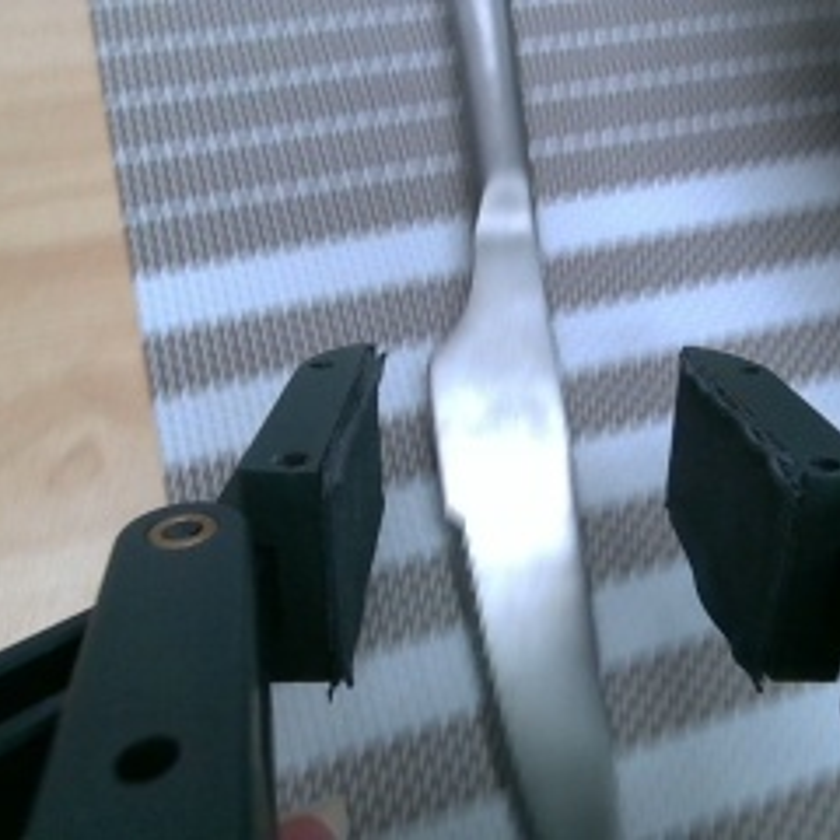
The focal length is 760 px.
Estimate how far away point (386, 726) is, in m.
0.10
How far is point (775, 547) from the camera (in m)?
0.07
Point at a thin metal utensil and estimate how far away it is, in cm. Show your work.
Position in the image: (498, 383)
Opposite edges: (438, 432), (563, 414)
Span in pixels = sqrt((563 - 438)**2 + (432 - 414)**2) = 126 px
Actual span ~ 2.0 cm
Distance from the camera = focal length * actual span / span in pixels = 760 * 2.0 / 126 = 12.1 cm
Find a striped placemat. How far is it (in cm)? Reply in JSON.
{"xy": [775, 222], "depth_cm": 14.4}
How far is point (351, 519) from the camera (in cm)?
8.2
